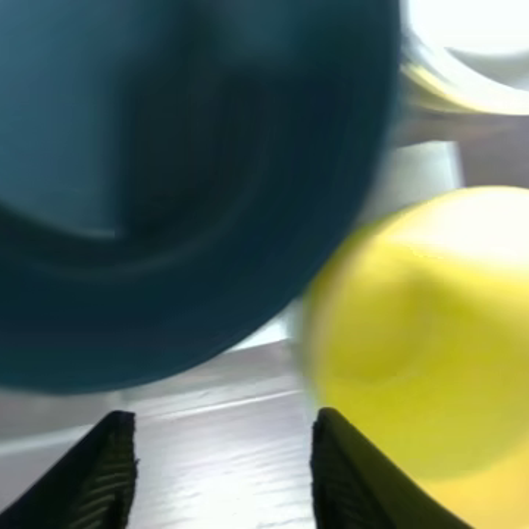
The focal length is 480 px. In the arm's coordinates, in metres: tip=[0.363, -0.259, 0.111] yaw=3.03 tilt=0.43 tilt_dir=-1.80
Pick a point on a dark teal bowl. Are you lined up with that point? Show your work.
Dark teal bowl: pixel (56, 178)
Going straight down, the gripper lands at: (194, 333)
Offset right in the picture ≈ -0.051 m
Offset up in the picture ≈ 0.063 m
Picture right, in the arm's axes = (cos(yaw), sin(yaw)) = (cos(3.03), sin(3.03)) = (-0.994, 0.111)
Picture up, in the arm's axes = (-sin(yaw), cos(yaw)) = (-0.111, -0.994)
Move = offset right × picture right + offset up × picture up = -0.051 × (-0.994, 0.111) + 0.063 × (-0.111, -0.994) = (0.044, -0.068) m
Target = tip + move = (0.363, -0.259) + (0.044, -0.068) = (0.407, -0.327) m
Distance to move = √(0.044² + (-0.068)²) = 0.081 m
Lined up (within 0.02 m)? 0.081 ≥ 0.02, so no
